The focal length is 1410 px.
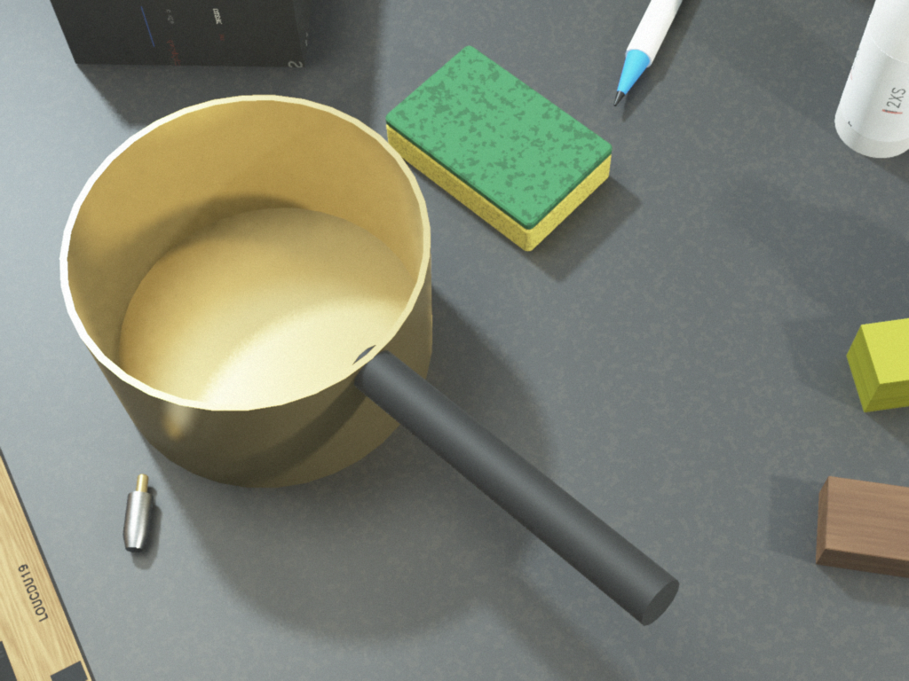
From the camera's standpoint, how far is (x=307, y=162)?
0.724 meters

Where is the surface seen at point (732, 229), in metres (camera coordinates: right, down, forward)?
(0.149, -0.060, 0.754)

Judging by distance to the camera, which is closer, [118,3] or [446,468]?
[446,468]

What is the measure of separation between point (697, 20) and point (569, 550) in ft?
1.291

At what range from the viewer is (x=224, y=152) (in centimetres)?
71.5

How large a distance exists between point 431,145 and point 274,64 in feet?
0.402

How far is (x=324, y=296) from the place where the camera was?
736mm

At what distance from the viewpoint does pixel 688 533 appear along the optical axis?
2.212 feet

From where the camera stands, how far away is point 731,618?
654 millimetres

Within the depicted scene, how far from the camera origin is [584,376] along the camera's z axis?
71.5 cm

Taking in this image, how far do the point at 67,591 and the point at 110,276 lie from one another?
0.515 ft

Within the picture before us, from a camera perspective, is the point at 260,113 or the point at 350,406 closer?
the point at 350,406

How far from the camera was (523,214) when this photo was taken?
72.9 centimetres

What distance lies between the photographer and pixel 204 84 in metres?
0.809

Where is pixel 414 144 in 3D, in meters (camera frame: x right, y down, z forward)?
(-0.021, -0.105, 0.756)

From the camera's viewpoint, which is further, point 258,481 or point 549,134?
point 549,134

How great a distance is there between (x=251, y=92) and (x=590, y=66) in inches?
7.68
